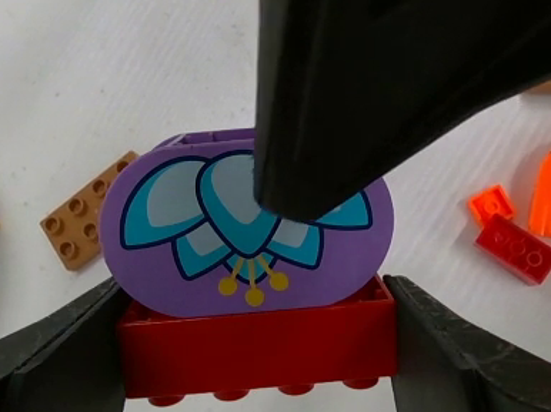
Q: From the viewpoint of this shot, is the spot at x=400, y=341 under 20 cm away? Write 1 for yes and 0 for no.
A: 1
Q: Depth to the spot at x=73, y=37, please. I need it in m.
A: Approximately 0.322 m.
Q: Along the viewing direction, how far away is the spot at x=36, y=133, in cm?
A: Approximately 31.6 cm.
